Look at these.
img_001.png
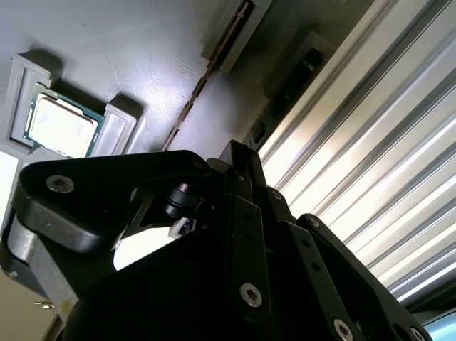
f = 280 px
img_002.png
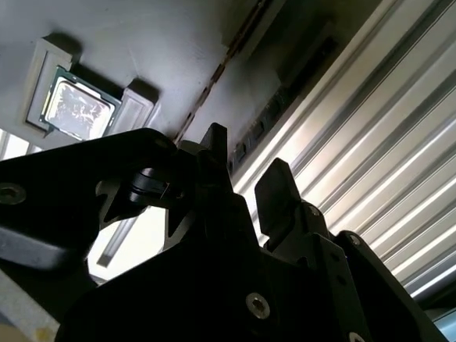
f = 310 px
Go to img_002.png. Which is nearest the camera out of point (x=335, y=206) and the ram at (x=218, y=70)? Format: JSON {"value": "ram at (x=218, y=70)"}
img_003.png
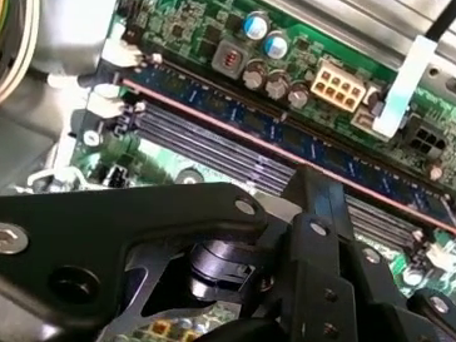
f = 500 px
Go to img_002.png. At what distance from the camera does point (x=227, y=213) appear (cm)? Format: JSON {"value_cm": 8.8}
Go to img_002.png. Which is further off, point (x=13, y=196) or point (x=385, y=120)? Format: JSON {"value": "point (x=385, y=120)"}
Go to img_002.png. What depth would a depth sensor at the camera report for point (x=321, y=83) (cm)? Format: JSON {"value_cm": 18.1}
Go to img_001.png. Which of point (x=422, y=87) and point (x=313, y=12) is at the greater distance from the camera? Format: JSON {"value": "point (x=422, y=87)"}
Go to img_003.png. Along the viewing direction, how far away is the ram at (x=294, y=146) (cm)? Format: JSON {"value_cm": 17.5}
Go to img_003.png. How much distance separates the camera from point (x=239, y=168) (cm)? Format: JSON {"value_cm": 20.8}
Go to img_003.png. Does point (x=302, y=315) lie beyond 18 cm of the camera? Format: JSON {"value": false}
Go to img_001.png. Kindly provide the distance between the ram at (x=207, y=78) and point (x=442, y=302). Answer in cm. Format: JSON {"value_cm": 30.0}
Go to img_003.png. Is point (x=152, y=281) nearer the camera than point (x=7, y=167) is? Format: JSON {"value": true}
